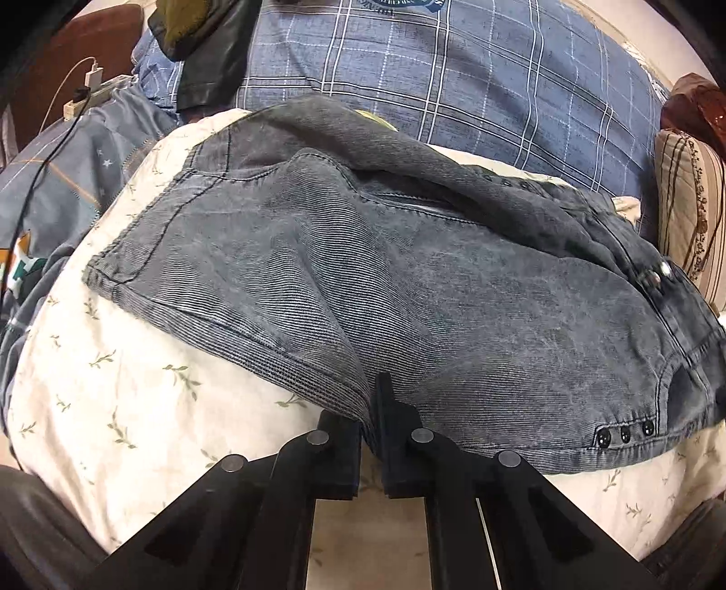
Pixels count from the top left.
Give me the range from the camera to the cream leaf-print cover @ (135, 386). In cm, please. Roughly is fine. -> 12 cm
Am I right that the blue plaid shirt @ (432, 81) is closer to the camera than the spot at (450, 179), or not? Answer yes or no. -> No
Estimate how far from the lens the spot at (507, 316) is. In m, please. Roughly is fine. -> 0.17 m
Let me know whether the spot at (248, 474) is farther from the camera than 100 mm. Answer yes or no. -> No
